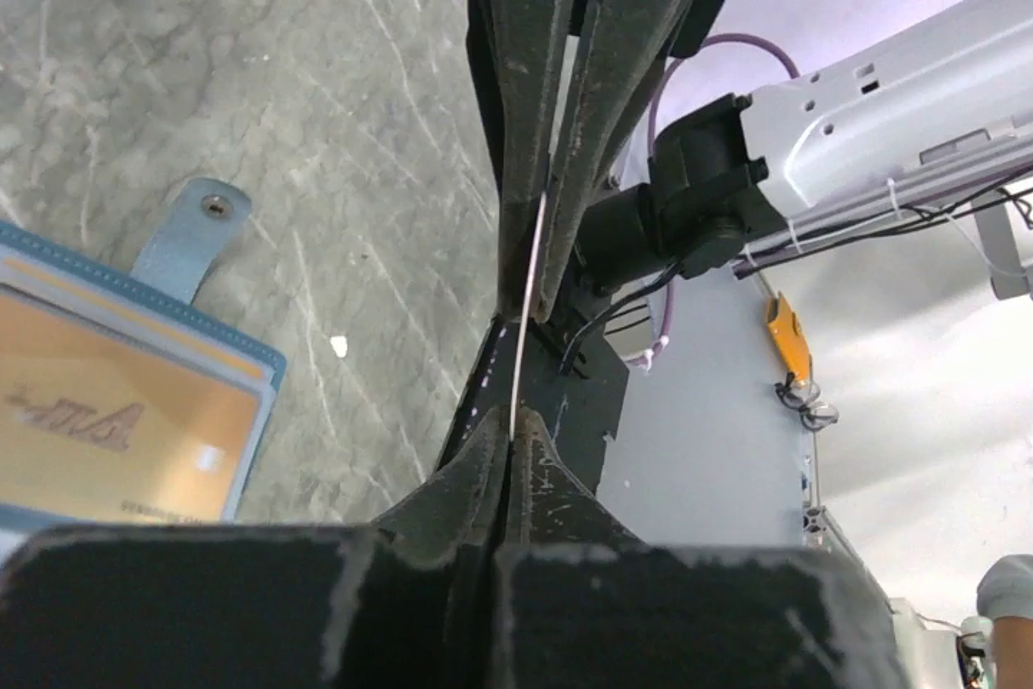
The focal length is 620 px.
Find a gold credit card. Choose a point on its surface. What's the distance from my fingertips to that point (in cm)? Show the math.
Where the fingertips would meet: pixel (516, 421), depth ~ 14.9 cm
Gold credit card: pixel (89, 431), depth ~ 18.5 cm
Forward = object depth - fingertip depth = 18.5 - 14.9 = 3.6 cm
Right of the fingertips ~ -13.1 cm
Down from the fingertips ~ 0.8 cm
Straight-line distance = sqrt(forward**2 + right**2 + down**2) = sqrt(3.6**2 + (-13.1)**2 + 0.8**2) = 13.6 cm
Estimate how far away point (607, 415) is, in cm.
43.4
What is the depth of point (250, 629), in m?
0.031
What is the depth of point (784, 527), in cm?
66.6
